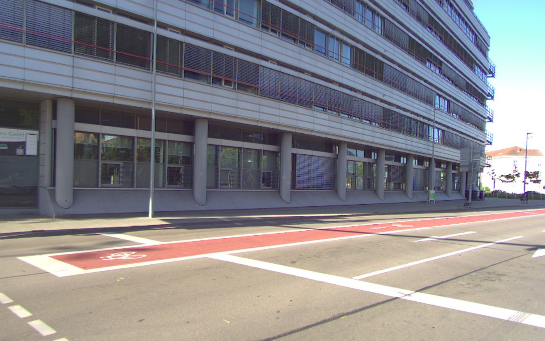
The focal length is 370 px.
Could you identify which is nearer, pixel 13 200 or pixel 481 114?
pixel 13 200

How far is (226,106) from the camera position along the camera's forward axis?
17.6 m

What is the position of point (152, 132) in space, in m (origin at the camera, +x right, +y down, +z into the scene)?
(-4.79, -1.46, 14.53)

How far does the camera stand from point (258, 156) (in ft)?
69.4

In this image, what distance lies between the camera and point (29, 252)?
24.2 feet

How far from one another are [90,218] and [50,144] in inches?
125

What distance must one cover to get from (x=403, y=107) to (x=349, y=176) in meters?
8.02

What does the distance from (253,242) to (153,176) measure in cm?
848

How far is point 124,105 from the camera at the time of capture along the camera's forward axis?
49.0 ft

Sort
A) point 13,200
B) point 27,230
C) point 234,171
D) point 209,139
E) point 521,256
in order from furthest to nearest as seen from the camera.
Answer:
point 234,171, point 209,139, point 13,200, point 27,230, point 521,256

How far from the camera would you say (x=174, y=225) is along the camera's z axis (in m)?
13.1

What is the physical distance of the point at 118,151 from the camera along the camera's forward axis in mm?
16884

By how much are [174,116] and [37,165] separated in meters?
6.09

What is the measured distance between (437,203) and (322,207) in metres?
16.2

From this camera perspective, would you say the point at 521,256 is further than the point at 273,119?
No

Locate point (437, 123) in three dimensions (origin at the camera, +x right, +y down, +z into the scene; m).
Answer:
(15.66, -4.32, 37.82)

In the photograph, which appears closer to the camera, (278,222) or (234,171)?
(278,222)

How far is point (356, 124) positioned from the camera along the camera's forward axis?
26014mm

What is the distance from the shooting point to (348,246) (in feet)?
31.2

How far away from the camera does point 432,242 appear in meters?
10.8

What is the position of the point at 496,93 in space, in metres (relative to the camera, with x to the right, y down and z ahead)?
(32.80, -10.84, 59.18)

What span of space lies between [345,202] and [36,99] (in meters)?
19.0

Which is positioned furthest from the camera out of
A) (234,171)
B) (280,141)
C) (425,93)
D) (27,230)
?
(425,93)
